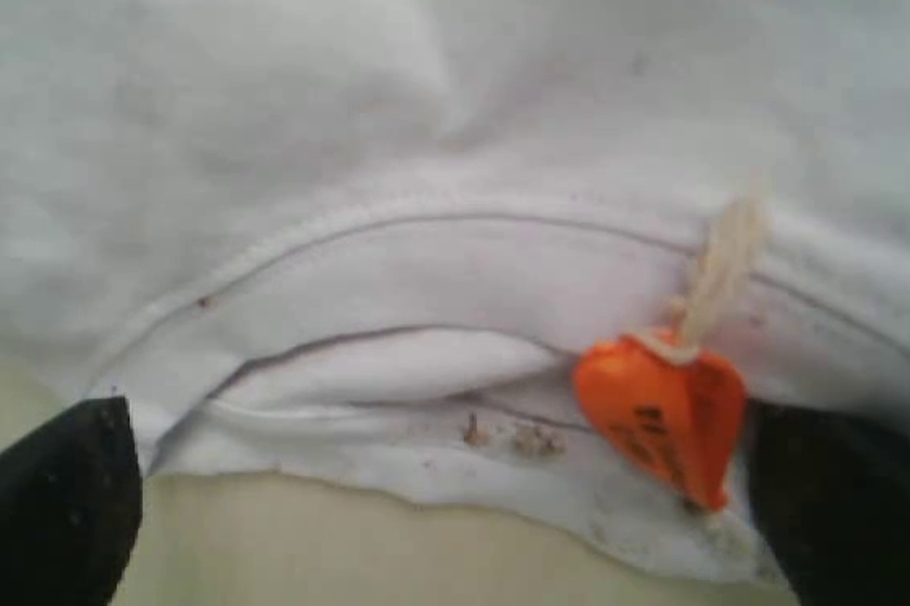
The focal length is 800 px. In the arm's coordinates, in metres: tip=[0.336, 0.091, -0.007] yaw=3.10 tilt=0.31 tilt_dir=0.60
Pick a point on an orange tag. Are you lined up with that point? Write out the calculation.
Orange tag: pixel (664, 413)
Going straight down, the gripper lands at: (463, 392)
Gap right in the image ≈ 0.030 m
Gap up in the image ≈ 0.013 m, after correcting for the viewing angle (in raw pixels, the point is below the landing spot)
Image right, in the arm's axes = (cos(yaw), sin(yaw)) = (cos(3.10), sin(3.10)) = (-0.999, 0.042)
Image up, in the arm's axes = (-sin(yaw), cos(yaw)) = (-0.042, -0.999)
Move = gap right × image right + gap up × image up = 0.030 × (-0.999, 0.042) + 0.013 × (-0.042, -0.999) = (-0.031, -0.012) m
New position = tip + move = (0.336, 0.091) + (-0.031, -0.012) = (0.305, 0.079) m
Distance to move = √((-0.031)² + (-0.012)²) = 0.033 m
Lined up (within 0.02 m)? 0.033 ≥ 0.02, so no
